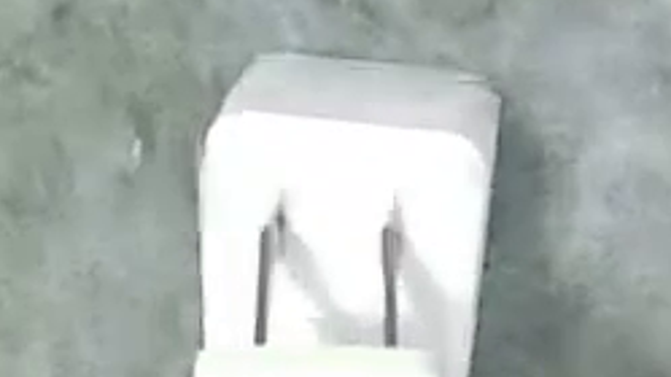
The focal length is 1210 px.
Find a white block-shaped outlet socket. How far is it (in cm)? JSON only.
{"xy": [346, 154], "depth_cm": 12.4}
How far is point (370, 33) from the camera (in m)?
0.134
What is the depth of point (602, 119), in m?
0.133
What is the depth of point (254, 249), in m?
0.130
